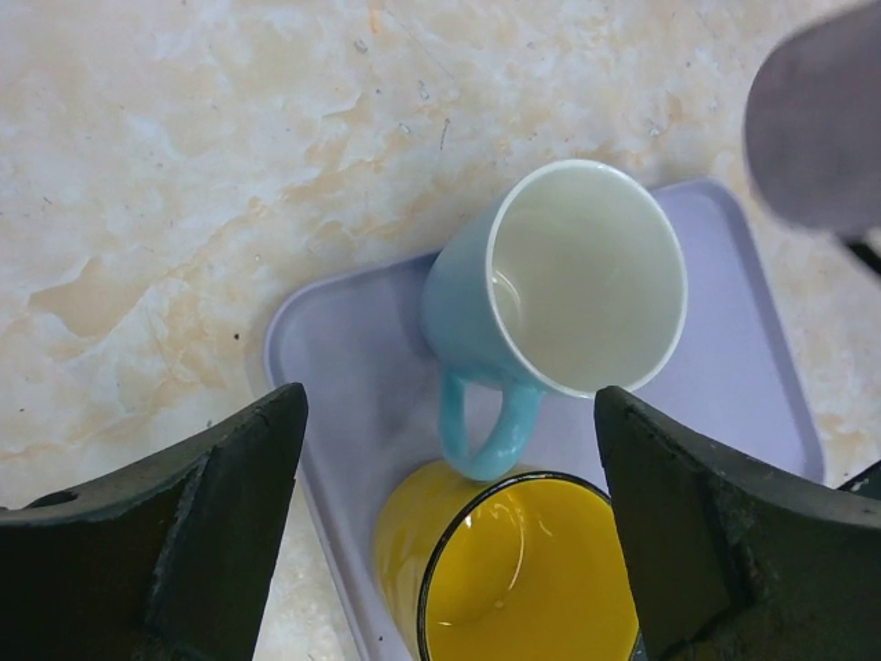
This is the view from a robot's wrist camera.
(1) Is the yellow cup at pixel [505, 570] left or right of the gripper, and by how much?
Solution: 1 inch to the right.
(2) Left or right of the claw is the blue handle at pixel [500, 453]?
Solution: Right.
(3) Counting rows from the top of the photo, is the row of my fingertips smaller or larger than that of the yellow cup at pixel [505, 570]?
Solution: The row number is smaller for the fingertips.
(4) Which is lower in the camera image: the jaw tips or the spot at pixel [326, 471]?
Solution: The spot at pixel [326, 471] is lower in the camera image.
